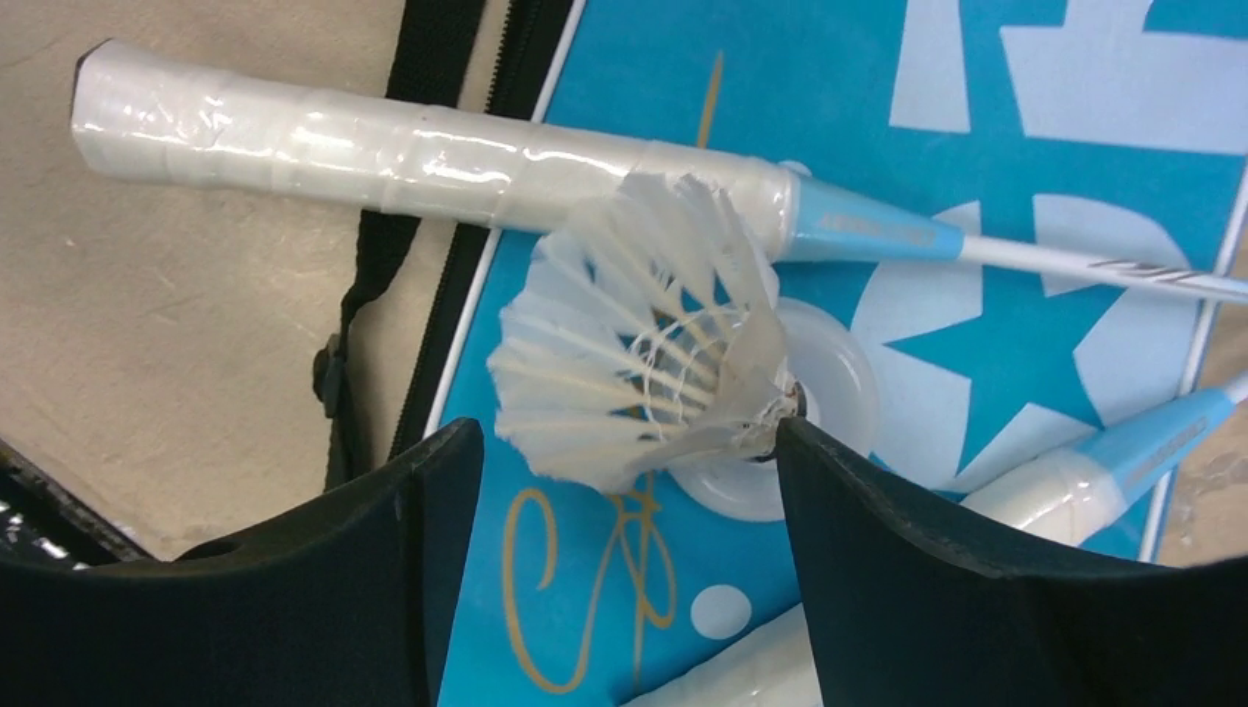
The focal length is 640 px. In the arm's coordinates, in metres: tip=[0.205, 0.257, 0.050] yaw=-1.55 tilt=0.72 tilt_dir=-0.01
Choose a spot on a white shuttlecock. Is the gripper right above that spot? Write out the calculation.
White shuttlecock: pixel (639, 360)
Spot straight below the gripper: (628, 429)
Gap right in the picture ~ 0.003 m
Gap up in the picture ~ 0.016 m
Picture right, in the arm's axes = (cos(yaw), sin(yaw)) = (cos(-1.55), sin(-1.55)) = (0.021, -1.000)
Picture up, in the arm's axes = (-sin(yaw), cos(yaw)) = (1.000, 0.021)
Move = gap right * picture right + gap up * picture up = 0.003 * (0.021, -1.000) + 0.016 * (1.000, 0.021) = (0.016, -0.003) m
Target = tip + move = (0.205, 0.257) + (0.016, -0.003) = (0.221, 0.254) m
Length of the move = sqrt(0.016**2 + (-0.003)**2) = 0.016 m
Lined up (within 0.02 m)? 0.016 < 0.02, so yes
